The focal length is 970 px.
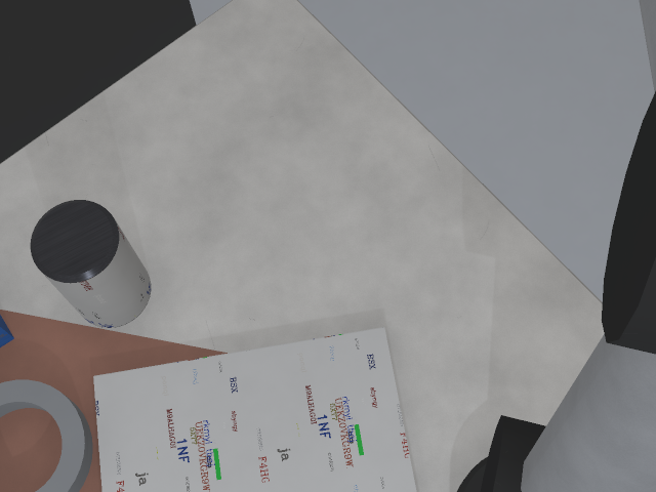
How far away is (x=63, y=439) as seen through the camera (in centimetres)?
75.1

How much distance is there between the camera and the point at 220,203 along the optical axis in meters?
0.847

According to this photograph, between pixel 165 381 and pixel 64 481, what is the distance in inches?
4.25

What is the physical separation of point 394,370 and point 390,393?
0.024m

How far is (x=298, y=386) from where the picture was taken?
773 mm

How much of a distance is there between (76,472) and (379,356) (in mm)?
253

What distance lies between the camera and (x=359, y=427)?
759mm

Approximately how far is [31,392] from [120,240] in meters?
0.155

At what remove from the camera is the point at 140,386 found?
2.550ft

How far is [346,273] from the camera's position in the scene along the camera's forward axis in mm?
819

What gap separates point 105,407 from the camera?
2.534 ft

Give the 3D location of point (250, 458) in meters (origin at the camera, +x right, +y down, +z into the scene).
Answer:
(-0.060, 0.166, 0.753)

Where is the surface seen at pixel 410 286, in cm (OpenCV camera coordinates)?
(6.9, 3.4, 81.2)

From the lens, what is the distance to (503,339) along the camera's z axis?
792 millimetres
